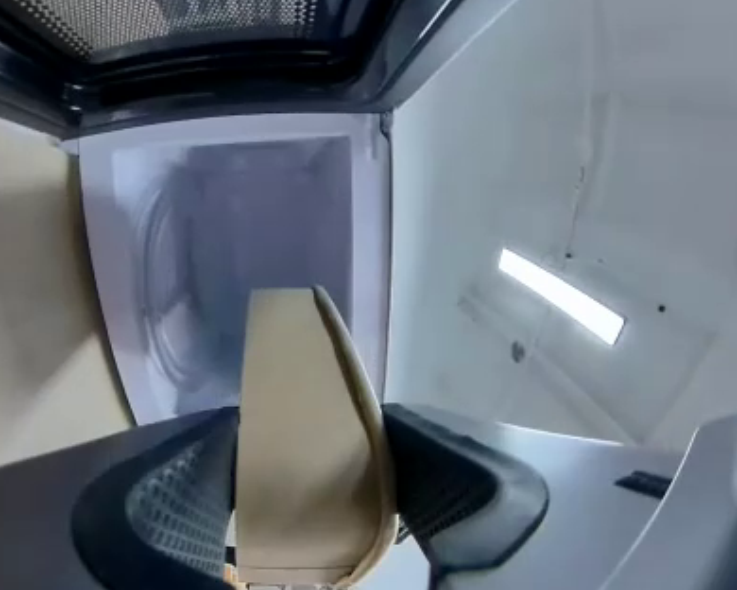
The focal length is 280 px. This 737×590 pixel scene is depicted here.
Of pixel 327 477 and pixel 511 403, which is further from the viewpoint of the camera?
pixel 511 403

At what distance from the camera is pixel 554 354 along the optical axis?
264.3 cm

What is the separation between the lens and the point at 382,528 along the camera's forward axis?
0.07 m

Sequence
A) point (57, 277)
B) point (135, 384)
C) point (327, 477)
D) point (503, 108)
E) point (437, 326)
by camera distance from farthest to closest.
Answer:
1. point (437, 326)
2. point (503, 108)
3. point (135, 384)
4. point (57, 277)
5. point (327, 477)

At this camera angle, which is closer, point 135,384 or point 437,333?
point 135,384

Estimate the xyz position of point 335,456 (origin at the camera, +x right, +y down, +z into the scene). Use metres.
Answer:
(-0.009, 0.050, 0.082)

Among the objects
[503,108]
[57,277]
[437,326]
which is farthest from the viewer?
[437,326]

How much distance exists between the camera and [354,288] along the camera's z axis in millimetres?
213

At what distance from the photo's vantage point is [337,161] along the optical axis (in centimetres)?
19.4

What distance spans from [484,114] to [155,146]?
131.04 inches

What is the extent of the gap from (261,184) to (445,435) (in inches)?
16.48

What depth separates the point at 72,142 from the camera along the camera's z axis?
4.41 inches

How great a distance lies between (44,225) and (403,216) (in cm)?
304.7

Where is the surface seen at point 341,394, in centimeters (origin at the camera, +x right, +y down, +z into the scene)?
(-0.9, 3.4, 9.6)

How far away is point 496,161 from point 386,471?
11.475 ft

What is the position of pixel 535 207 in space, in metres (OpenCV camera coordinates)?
(1.673, -0.824, 2.630)

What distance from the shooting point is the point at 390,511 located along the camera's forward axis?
7.8 cm

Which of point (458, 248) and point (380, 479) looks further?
point (458, 248)

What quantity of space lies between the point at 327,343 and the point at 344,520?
6.0 centimetres

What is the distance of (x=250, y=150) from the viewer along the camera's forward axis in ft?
1.13

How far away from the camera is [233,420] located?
0.08m

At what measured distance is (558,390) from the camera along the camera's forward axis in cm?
258.3

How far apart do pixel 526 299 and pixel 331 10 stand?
328.3 cm
